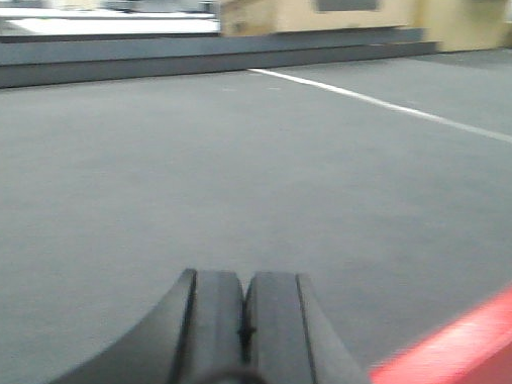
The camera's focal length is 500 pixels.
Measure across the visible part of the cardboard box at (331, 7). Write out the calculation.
Physical size ≈ 59.9 cm
Edge pixels: (221, 7), (412, 7)
Size in pixels = 412 - 221 = 191 px
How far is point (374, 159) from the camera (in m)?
0.661
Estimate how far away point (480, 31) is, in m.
1.633
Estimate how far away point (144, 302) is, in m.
0.355
